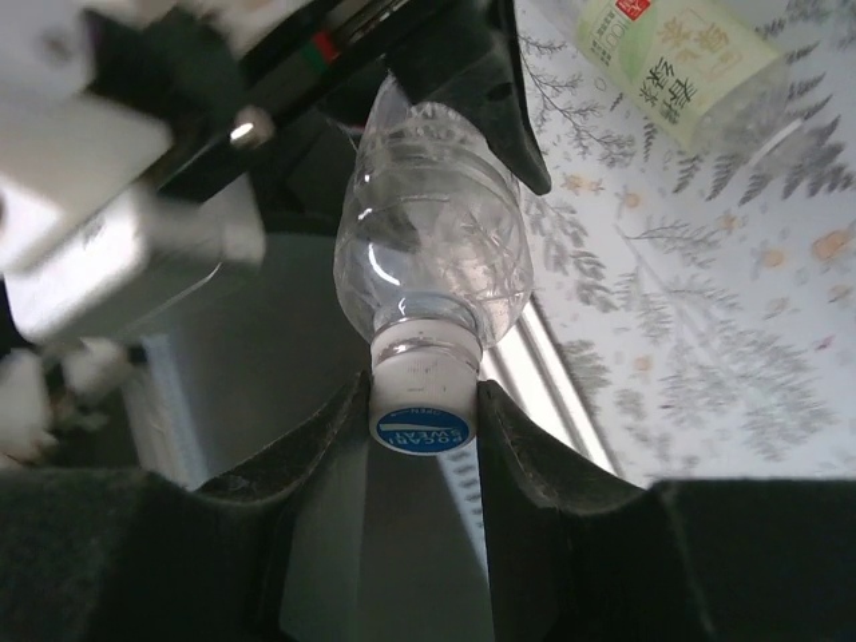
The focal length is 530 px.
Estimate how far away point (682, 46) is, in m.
0.27
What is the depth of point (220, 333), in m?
0.60
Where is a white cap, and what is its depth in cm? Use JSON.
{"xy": [425, 360], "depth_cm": 13.5}
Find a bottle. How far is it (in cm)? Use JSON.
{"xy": [432, 264], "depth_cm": 15.3}
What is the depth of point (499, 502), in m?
0.10
